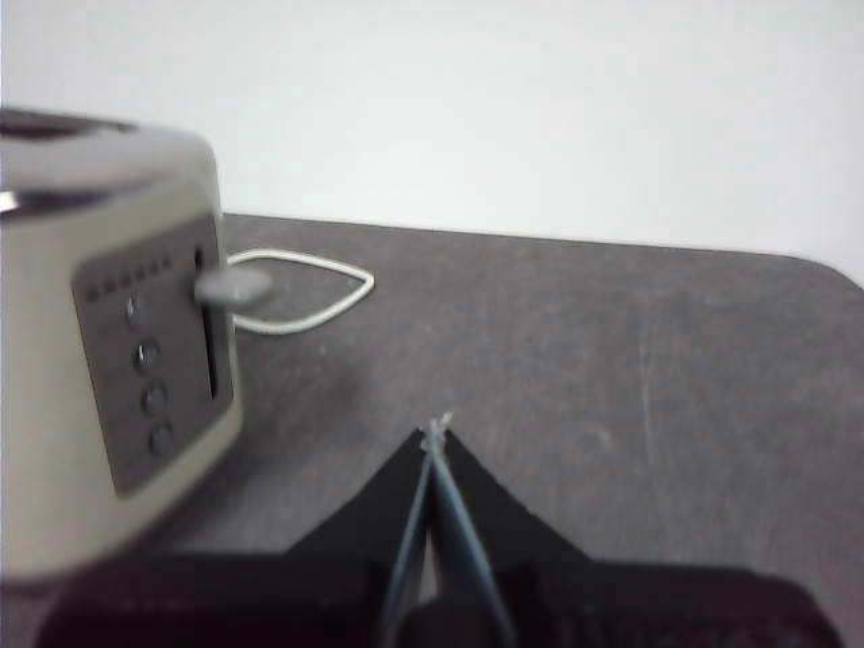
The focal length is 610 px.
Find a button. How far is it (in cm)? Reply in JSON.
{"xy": [159, 442], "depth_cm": 26.4}
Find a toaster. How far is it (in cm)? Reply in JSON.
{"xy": [122, 405], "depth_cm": 24.1}
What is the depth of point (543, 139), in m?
0.69
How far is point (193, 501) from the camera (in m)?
0.32
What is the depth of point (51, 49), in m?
0.71
